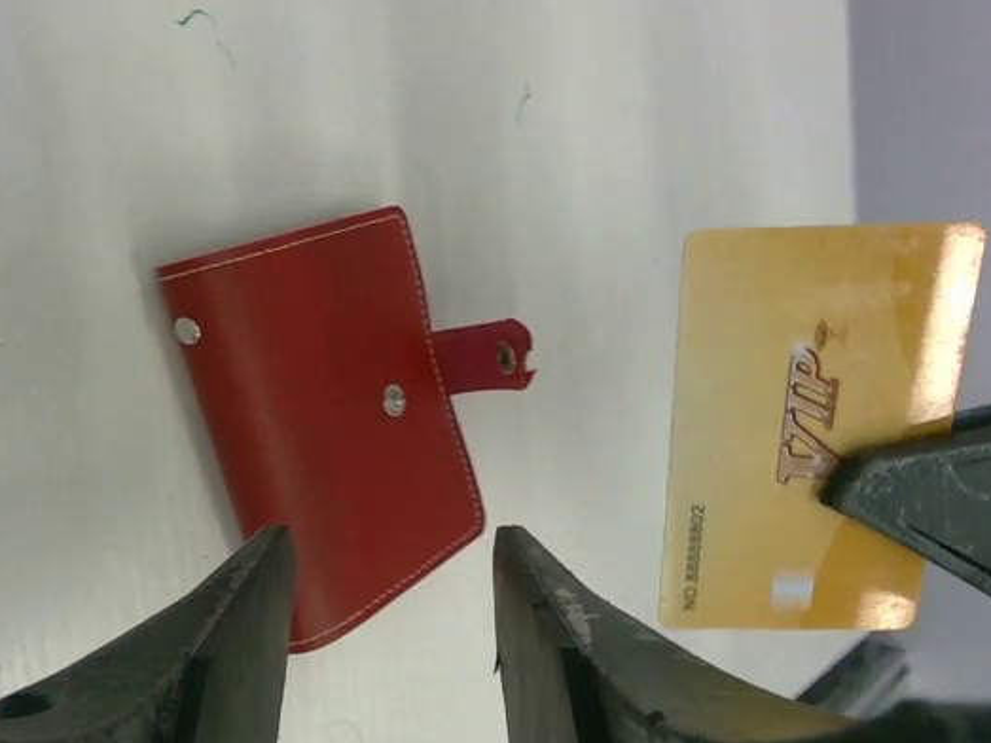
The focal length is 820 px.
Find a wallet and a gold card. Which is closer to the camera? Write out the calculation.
Wallet: pixel (326, 372), depth ≈ 21.6 cm
Gold card: pixel (823, 308), depth ≈ 15.3 cm
Comparison: 15.3 < 21.6
Closer: gold card
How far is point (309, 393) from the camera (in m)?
0.21
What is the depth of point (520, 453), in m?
0.30
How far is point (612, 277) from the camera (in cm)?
34.2
